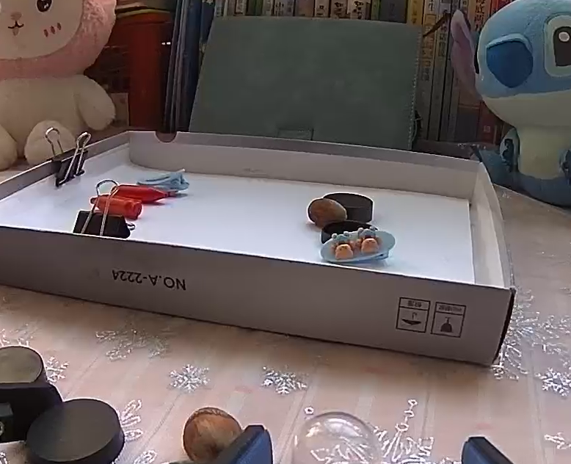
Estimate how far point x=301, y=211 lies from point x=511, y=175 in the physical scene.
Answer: ~219 millimeters
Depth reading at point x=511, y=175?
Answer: ~465 millimeters
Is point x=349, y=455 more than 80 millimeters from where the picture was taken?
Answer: yes
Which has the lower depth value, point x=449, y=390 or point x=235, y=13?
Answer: point x=449, y=390
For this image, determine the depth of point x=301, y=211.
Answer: ~366 millimeters
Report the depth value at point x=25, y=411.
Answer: ~158 millimeters
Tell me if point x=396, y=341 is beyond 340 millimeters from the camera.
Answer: no
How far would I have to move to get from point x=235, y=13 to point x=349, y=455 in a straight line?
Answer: ~518 millimeters
